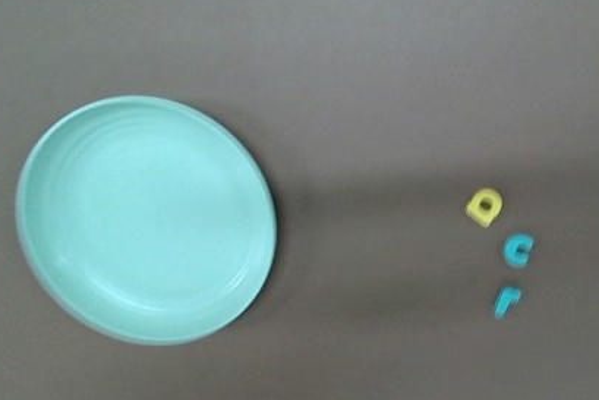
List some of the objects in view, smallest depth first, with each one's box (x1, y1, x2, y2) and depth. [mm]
- blue plate: [16, 97, 277, 344], 459 mm
- yellow letter: [466, 189, 502, 227], 466 mm
- blue letter: [502, 233, 535, 268], 475 mm
- blue letter: [495, 286, 523, 319], 485 mm

